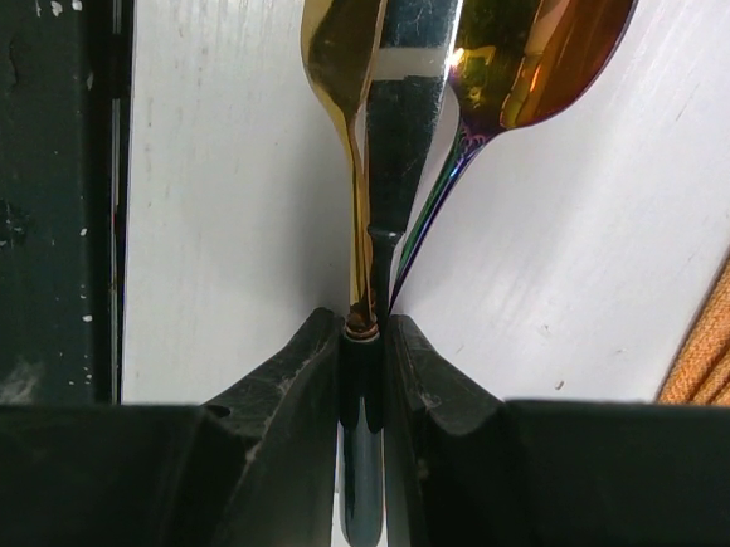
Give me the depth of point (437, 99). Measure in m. 0.099 m
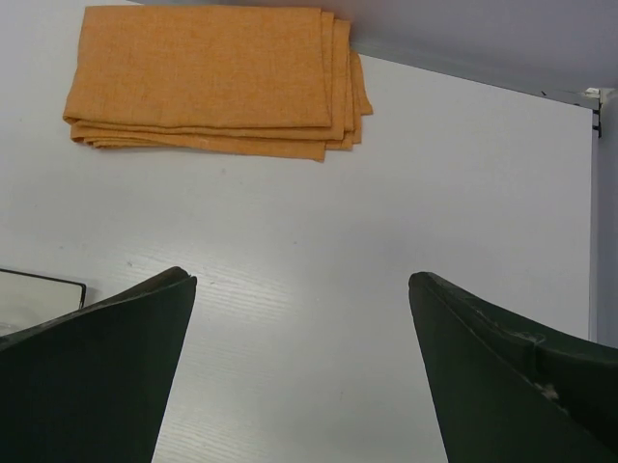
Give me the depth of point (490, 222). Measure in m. 0.518 m
